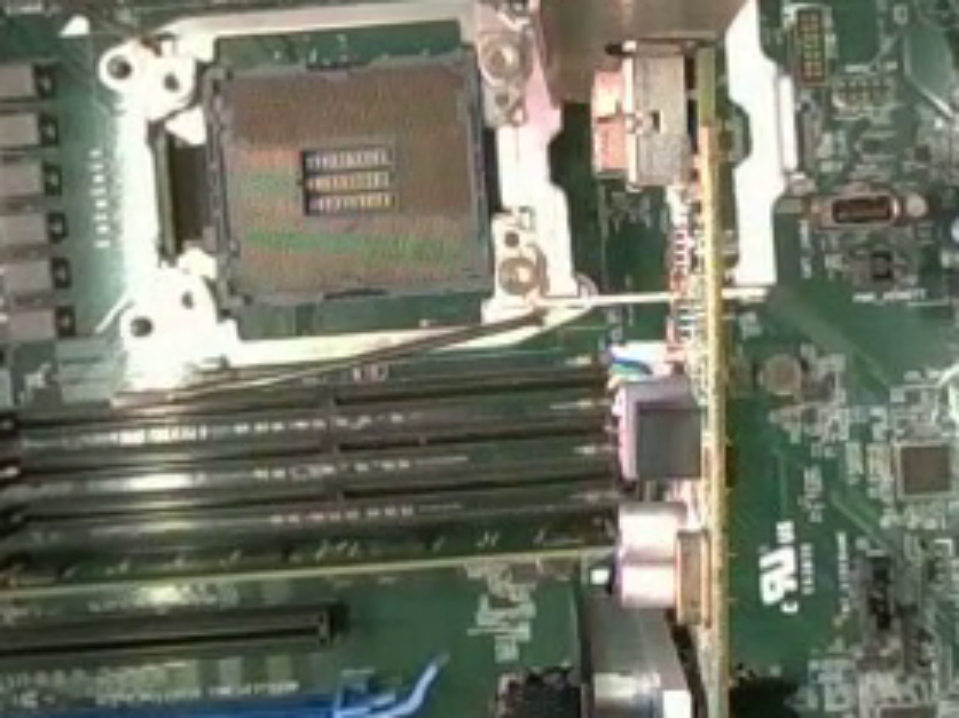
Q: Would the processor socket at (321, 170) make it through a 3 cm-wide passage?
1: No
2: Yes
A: 1
